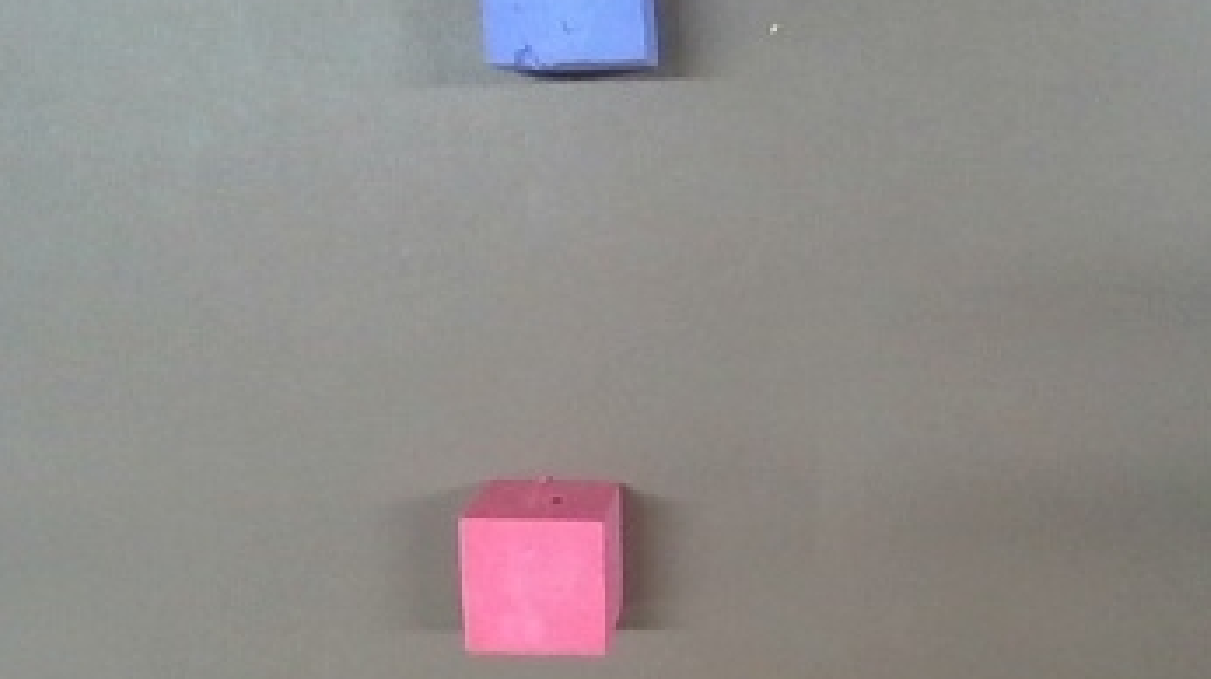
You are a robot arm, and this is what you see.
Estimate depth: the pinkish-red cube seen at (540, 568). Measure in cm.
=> 55.7
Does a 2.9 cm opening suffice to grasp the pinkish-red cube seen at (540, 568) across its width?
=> No
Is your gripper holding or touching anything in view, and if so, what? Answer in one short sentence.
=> No gripper is visible in the picture, and nothing is seen being held or touched.
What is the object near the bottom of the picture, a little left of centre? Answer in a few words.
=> A pink cube.
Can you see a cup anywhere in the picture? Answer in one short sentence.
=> No, there is no cup in view.
